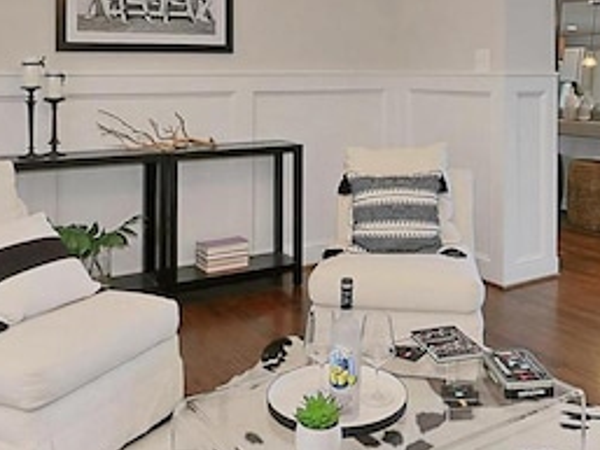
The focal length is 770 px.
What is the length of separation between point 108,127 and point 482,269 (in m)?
2.19

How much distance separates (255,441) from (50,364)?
666 millimetres

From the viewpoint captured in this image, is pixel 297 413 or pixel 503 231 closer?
pixel 297 413

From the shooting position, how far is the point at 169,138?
13.6 feet

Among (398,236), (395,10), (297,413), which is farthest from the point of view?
(395,10)

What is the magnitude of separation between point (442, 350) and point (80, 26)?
2.54 meters

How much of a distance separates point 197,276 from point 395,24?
2020 millimetres

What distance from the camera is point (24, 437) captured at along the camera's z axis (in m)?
2.24

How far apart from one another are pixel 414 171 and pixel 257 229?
1316 millimetres

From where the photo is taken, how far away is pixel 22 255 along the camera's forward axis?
257cm

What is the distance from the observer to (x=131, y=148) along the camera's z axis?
158 inches

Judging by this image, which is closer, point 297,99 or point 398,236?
point 398,236

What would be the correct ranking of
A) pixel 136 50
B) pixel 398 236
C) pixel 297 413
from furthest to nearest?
pixel 136 50, pixel 398 236, pixel 297 413

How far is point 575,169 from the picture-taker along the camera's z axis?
19.0ft

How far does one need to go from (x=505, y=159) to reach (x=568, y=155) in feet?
7.98

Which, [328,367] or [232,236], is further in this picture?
[232,236]

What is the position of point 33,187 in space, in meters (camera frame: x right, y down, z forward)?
(-1.28, -0.20, 3.85)

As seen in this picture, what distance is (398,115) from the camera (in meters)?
4.84

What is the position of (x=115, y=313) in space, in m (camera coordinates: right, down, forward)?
(-0.58, 0.27, 2.55)

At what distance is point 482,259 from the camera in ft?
14.4

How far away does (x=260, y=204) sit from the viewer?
454cm

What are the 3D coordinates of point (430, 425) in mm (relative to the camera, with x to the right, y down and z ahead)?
(323, 479, 1935)

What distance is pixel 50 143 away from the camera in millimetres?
3855
